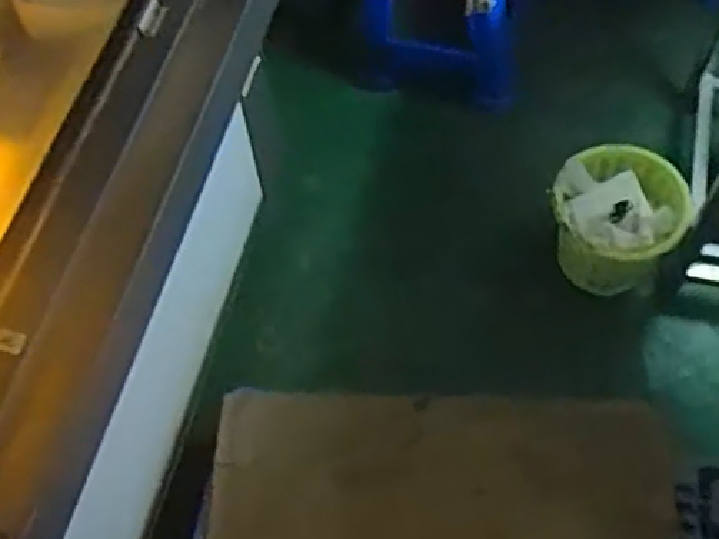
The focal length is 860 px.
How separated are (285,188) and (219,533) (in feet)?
2.275

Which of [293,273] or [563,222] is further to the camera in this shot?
[293,273]

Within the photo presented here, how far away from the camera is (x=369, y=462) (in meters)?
1.450

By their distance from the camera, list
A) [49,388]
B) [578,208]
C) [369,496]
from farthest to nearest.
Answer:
1. [578,208]
2. [369,496]
3. [49,388]

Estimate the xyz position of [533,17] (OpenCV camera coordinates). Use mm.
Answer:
(404, -583, 1971)

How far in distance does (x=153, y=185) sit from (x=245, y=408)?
0.561 m

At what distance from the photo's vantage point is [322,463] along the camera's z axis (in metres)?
1.452

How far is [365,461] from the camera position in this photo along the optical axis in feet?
4.761

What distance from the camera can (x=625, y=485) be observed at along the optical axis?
1.476 m

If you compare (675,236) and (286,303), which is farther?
(286,303)

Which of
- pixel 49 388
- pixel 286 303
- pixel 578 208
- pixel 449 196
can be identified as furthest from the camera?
pixel 449 196

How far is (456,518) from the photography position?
1.443m

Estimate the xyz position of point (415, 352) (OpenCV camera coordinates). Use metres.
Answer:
(0.115, 0.170, 1.775)

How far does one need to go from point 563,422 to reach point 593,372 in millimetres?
265

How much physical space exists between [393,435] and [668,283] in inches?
24.74

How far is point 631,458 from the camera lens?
149.3 cm

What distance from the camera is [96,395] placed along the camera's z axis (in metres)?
1.016

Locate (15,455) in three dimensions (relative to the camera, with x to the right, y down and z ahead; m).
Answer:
(-0.380, 0.205, 0.976)

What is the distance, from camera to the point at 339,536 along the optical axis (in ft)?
4.616

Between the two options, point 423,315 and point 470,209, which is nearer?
point 423,315

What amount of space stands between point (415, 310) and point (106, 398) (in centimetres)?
85.4

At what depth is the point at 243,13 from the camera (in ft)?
3.676

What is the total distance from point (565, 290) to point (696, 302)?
25.2cm
